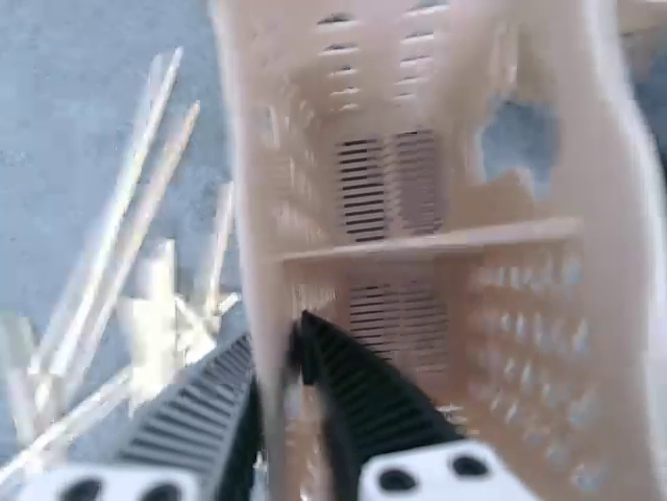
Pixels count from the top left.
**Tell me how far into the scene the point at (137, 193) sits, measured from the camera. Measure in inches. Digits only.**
11.3

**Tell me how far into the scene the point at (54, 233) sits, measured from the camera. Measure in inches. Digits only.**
11.8

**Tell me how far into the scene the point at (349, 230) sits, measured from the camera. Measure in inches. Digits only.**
9.7

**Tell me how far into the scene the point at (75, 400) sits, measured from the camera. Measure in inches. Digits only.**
12.0

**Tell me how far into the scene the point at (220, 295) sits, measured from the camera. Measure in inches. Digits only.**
11.0

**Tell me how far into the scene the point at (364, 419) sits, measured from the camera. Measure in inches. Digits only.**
3.4

